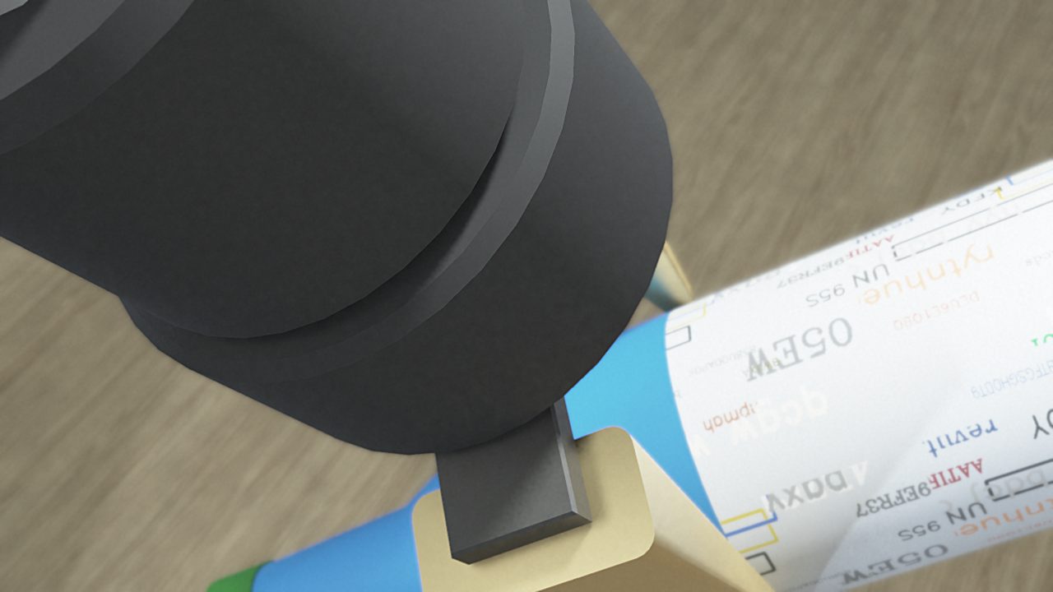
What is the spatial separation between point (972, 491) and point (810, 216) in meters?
1.81

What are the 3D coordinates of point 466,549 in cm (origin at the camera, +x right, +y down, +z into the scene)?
(-0.8, 3.5, 17.6)

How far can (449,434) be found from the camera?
0.17 meters

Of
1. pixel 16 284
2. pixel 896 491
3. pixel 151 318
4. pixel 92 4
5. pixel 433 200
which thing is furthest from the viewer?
pixel 16 284

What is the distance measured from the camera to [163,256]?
131 millimetres

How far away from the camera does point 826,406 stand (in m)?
0.27

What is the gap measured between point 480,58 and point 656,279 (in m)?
0.17

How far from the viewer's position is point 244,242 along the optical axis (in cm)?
13.2

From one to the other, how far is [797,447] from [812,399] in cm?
1.1

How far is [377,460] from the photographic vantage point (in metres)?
1.73

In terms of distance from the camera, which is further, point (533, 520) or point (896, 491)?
point (896, 491)

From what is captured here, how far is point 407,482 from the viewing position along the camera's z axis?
170.4 cm

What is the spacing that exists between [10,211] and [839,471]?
0.622 ft

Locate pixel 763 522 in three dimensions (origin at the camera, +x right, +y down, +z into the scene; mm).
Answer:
(51, 49, 273)

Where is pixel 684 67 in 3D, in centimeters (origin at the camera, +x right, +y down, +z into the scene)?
(28.8, -41.6, 231.4)

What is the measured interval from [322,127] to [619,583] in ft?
0.30

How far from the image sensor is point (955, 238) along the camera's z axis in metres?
0.27

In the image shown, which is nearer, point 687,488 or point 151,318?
point 151,318

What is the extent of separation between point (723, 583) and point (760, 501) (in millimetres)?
58

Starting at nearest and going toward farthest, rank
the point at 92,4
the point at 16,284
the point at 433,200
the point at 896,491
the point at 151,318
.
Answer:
1. the point at 92,4
2. the point at 433,200
3. the point at 151,318
4. the point at 896,491
5. the point at 16,284

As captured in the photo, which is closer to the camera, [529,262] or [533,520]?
[529,262]

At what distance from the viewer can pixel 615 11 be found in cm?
244.5

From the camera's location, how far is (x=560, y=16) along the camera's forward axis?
0.15 metres
